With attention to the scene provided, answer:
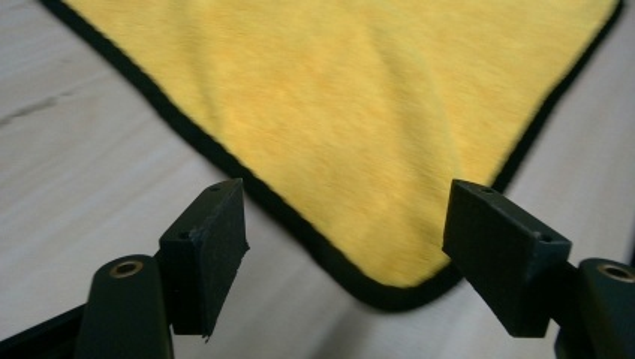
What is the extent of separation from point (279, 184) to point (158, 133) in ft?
0.218

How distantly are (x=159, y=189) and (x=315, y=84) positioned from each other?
10.4cm

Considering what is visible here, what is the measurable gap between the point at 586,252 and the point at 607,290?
130mm

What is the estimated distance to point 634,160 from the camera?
0.194 meters

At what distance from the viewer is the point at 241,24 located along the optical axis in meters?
0.213

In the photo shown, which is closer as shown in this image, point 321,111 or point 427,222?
point 427,222

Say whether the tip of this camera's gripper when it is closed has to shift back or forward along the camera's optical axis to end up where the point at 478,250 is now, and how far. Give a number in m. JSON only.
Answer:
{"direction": "back", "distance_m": 0.028}

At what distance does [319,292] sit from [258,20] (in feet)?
0.589

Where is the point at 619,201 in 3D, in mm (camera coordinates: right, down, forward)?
(165, 12, 177)

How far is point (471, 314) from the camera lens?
136 mm

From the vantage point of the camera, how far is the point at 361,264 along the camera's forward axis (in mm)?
143

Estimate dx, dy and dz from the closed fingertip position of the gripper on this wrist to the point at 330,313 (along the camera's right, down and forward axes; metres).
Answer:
(-0.005, 0.046, 0.016)

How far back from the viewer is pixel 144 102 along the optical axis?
170 millimetres

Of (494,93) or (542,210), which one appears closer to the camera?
(542,210)

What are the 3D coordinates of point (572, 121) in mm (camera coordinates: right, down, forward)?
(163, -37, 205)

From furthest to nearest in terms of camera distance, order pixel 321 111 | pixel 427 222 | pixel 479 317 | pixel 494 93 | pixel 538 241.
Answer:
pixel 494 93 > pixel 321 111 > pixel 427 222 > pixel 479 317 > pixel 538 241

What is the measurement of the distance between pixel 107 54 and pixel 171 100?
0.171 ft

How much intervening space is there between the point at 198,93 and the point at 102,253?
9.4cm

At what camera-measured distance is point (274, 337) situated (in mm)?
123

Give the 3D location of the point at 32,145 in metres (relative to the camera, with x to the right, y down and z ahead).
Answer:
(-0.132, -0.016, 0.149)

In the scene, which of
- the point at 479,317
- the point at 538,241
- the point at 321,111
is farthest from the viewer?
the point at 321,111

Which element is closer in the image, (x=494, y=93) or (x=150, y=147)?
(x=150, y=147)

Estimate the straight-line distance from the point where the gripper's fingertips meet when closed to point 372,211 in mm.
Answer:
46

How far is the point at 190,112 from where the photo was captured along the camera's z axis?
0.560 feet

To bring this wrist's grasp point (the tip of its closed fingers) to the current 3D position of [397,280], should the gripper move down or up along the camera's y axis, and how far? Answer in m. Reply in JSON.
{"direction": "down", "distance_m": 0.036}

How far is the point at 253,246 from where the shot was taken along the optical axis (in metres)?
0.140

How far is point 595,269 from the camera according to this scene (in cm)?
6.2
